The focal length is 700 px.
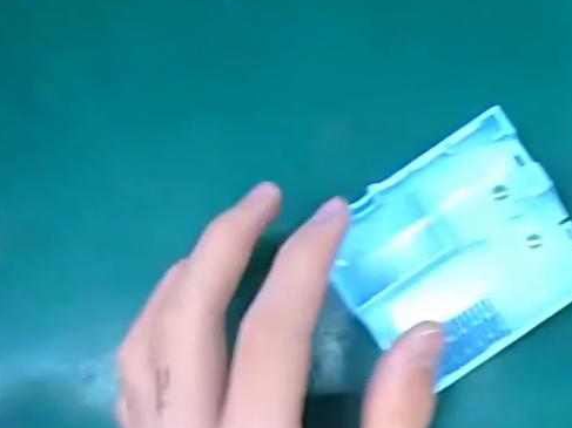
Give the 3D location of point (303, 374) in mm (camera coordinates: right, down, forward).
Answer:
(6, 46, 201)

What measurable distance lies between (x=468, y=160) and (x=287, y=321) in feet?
0.294

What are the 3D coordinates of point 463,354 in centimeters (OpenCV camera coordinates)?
(6.0, 4.8, 23.2)

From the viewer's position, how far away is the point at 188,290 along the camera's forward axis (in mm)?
217

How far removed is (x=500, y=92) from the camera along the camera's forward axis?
0.266m

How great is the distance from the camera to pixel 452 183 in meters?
0.242

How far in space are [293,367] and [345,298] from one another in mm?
43

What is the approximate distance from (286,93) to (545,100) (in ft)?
0.330

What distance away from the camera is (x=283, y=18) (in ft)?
0.937

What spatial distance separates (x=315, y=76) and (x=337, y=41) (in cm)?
1.6

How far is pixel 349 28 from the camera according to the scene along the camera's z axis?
0.277 metres

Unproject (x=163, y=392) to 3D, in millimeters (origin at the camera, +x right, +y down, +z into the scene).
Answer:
(-33, 51, 212)

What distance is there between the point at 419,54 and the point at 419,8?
1.8 centimetres

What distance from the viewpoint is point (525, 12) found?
10.35 inches

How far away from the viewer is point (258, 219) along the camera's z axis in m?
0.234

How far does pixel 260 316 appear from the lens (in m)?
0.202

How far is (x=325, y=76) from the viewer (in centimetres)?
27.8

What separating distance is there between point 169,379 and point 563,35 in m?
0.187
